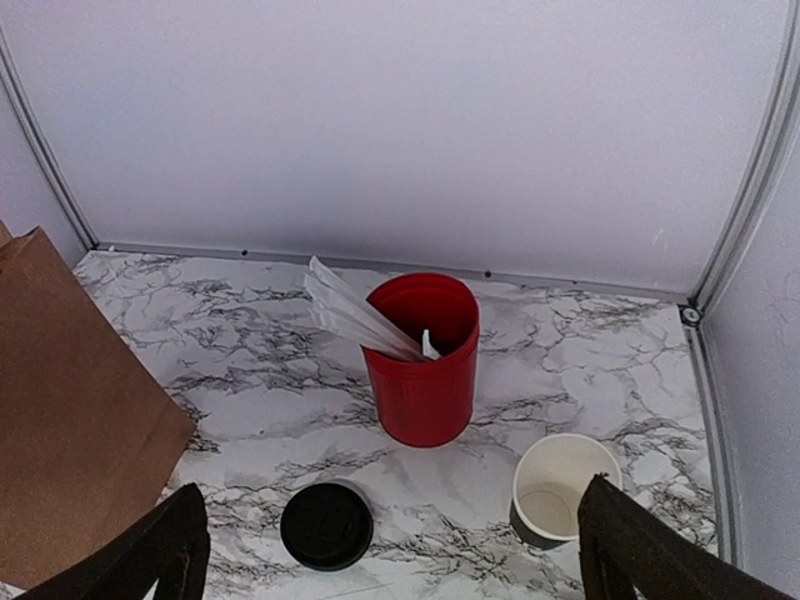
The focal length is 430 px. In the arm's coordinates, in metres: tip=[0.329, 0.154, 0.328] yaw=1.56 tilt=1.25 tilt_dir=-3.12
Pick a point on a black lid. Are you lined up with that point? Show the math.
Black lid: at (326, 519)
Where the gripper would land if it went straight down: below the picture
Error right in the picture ≈ -0.087 m
Error up in the picture ≈ 0.085 m
Picture right, in the arm's axes = (cos(yaw), sin(yaw)) = (cos(1.56), sin(1.56)) = (0.011, 1.000)
Picture up, in the arm's axes = (-sin(yaw), cos(yaw)) = (-1.000, 0.011)
Move = error right × picture right + error up × picture up = -0.087 × (0.011, 1.000) + 0.085 × (-1.000, 0.011) = (-0.086, -0.086) m
Goal = tip + move = (0.329, 0.154) + (-0.086, -0.086) = (0.243, 0.068) m
Distance to move = √((-0.086)² + (-0.086)²) = 0.122 m
Lined up (within 0.02 m)? 0.122 ≥ 0.02, so no
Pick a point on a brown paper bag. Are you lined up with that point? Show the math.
Brown paper bag: at (93, 436)
Where the gripper would land if it went straight down: below the picture
Error right in the picture ≈ -0.287 m
Error up in the picture ≈ 0.107 m
Picture right, in the arm's axes = (cos(yaw), sin(yaw)) = (cos(1.56), sin(1.56)) = (0.011, 1.000)
Picture up, in the arm's axes = (-sin(yaw), cos(yaw)) = (-1.000, 0.011)
Move = error right × picture right + error up × picture up = -0.287 × (0.011, 1.000) + 0.107 × (-1.000, 0.011) = (-0.110, -0.286) m
Goal = tip + move = (0.329, 0.154) + (-0.110, -0.286) = (0.219, -0.132) m
Distance to move = √((-0.110)² + (-0.286)²) = 0.306 m
Lined up (within 0.02 m)? 0.306 ≥ 0.02, so no
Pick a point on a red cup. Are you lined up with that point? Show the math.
Red cup: at (423, 399)
Where the gripper would land if it went straight down: below the picture
Error right in the picture ≈ 0.008 m
Error up in the picture ≈ 0.168 m
Picture right, in the arm's axes = (cos(yaw), sin(yaw)) = (cos(1.56), sin(1.56)) = (0.011, 1.000)
Picture up, in the arm's axes = (-sin(yaw), cos(yaw)) = (-1.000, 0.011)
Move = error right × picture right + error up × picture up = 0.008 × (0.011, 1.000) + 0.168 × (-1.000, 0.011) = (-0.168, 0.010) m
Goal = tip + move = (0.329, 0.154) + (-0.168, 0.010) = (0.161, 0.164) m
Distance to move = √((-0.168)² + 0.010²) = 0.168 m
Lined up (within 0.02 m)? 0.168 ≥ 0.02, so no
